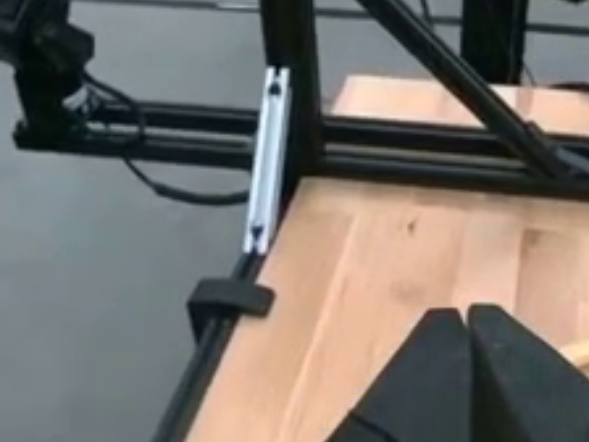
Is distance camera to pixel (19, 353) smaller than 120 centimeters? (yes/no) no
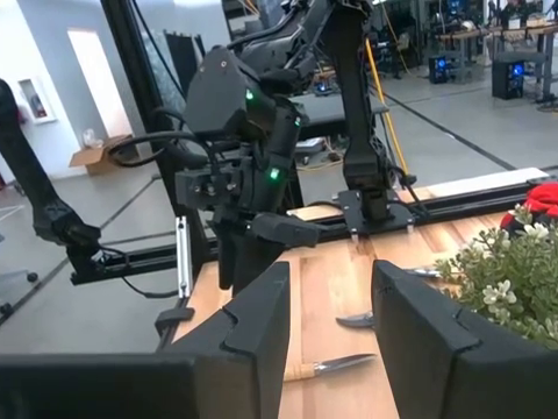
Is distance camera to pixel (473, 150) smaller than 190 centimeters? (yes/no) no
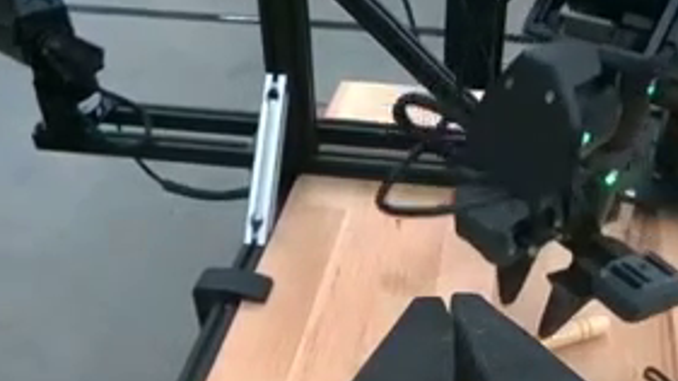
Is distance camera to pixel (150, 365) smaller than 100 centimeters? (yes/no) no
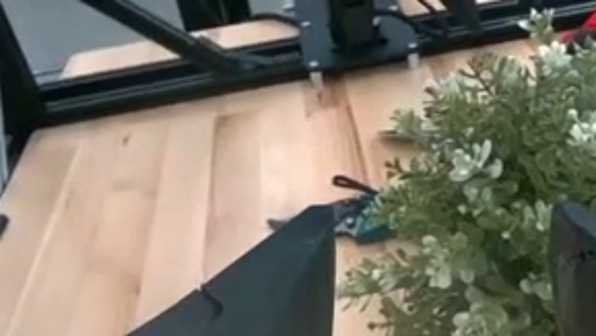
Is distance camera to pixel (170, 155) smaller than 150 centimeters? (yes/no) yes
